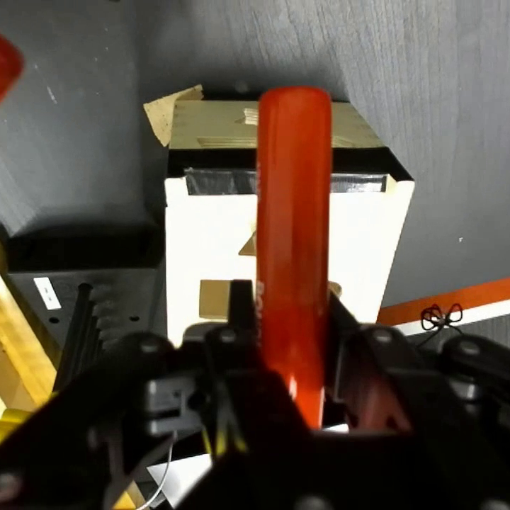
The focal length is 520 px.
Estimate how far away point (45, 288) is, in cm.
46.5
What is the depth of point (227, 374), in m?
0.10
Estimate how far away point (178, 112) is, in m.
0.39
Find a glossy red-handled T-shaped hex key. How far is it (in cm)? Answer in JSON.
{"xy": [293, 212], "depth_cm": 14.1}
